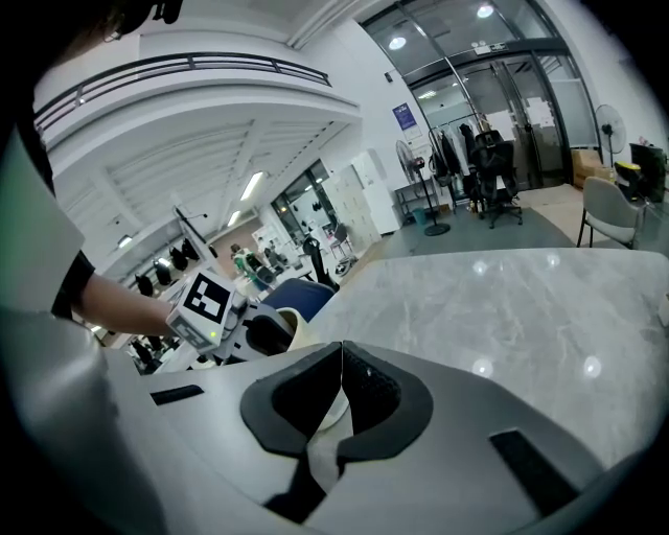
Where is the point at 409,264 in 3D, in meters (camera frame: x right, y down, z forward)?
(0.244, -0.006, 0.555)

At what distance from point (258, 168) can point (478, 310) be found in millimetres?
4343

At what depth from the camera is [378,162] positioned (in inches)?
110.39

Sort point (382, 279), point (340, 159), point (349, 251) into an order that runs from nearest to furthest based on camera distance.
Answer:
1. point (382, 279)
2. point (340, 159)
3. point (349, 251)

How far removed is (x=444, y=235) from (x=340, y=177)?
2389 millimetres

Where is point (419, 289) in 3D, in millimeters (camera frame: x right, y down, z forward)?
(222, 68, 427)

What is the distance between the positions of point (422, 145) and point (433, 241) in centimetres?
185.2

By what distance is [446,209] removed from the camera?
2680 mm

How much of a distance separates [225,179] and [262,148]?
3.338 ft

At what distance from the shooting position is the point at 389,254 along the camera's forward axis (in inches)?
93.58

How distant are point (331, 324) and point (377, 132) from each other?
354.0 centimetres

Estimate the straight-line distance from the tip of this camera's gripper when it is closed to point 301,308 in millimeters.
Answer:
721

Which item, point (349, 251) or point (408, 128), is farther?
point (349, 251)

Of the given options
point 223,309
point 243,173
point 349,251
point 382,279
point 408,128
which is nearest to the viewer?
point 223,309

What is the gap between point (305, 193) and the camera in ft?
15.71

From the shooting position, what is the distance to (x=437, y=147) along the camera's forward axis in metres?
2.14

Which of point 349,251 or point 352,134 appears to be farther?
point 349,251

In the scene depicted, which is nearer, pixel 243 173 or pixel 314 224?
pixel 243 173

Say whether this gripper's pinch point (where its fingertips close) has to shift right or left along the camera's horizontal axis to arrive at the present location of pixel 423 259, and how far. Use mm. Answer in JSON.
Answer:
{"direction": "right", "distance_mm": 300}

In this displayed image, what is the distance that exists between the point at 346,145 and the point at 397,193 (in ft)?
5.16

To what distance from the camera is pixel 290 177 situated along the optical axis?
4.28m

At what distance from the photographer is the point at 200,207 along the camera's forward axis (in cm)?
282.7

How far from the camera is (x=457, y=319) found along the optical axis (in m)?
0.29

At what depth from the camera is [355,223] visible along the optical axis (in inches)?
142.72

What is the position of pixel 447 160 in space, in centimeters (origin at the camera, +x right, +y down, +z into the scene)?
(186.3, -188.5, 218.0)

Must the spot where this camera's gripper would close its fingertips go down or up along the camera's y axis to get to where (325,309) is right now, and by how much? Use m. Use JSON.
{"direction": "down", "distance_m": 0.109}

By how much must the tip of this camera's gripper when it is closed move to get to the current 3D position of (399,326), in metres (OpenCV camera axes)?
(0.147, 0.094, 0.255)
